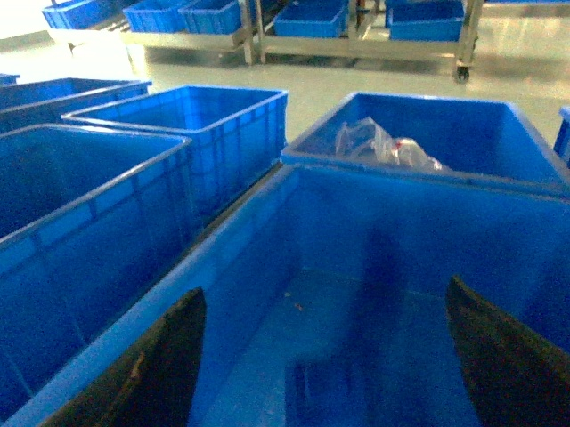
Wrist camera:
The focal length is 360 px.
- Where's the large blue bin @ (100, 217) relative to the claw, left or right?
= left
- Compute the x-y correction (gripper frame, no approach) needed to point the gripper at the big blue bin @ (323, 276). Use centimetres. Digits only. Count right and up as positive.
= 3.5, -24.5
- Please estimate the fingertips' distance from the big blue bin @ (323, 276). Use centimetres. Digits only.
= 39.6
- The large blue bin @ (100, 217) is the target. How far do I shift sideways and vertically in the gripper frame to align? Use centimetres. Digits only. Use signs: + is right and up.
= -21.4, -12.3
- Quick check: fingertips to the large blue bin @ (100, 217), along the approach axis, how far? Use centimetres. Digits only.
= 26.1
